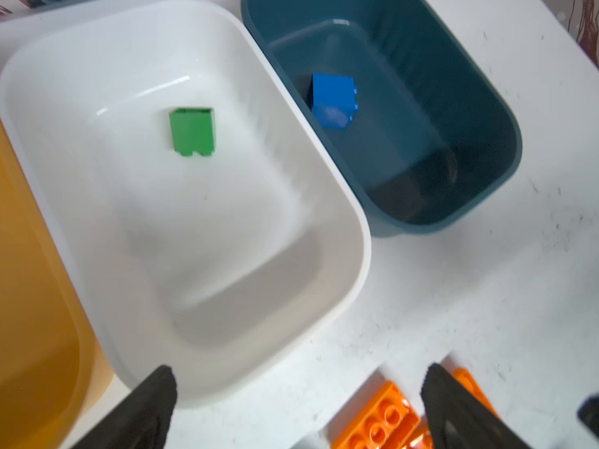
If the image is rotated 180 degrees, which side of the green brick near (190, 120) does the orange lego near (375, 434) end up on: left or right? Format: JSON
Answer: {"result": "left"}
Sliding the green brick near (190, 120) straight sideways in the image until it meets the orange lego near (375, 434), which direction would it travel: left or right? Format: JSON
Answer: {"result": "right"}
